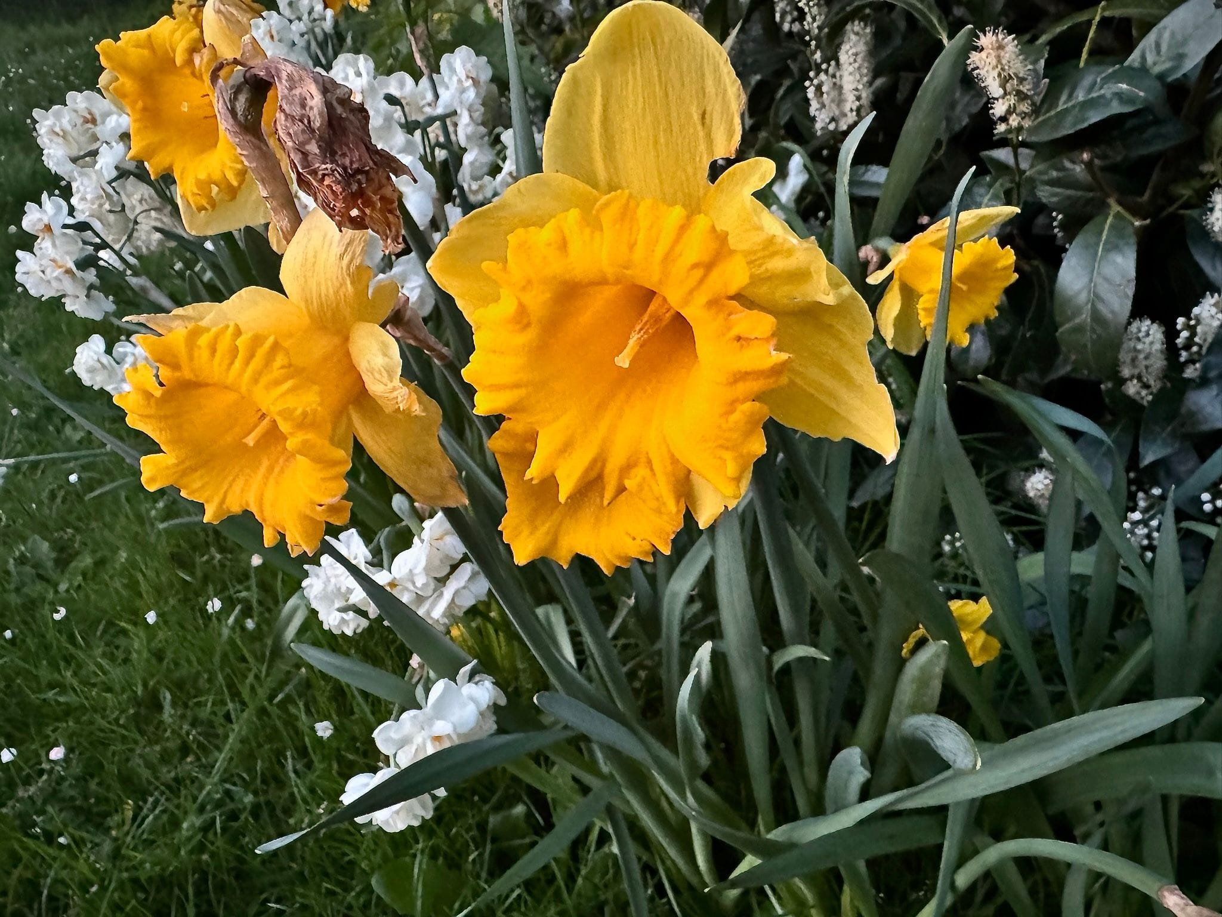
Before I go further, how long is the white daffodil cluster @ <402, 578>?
2.5 inches
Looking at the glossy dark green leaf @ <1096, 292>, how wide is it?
1.3 inches
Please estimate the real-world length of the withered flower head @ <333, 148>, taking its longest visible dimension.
2.0 inches
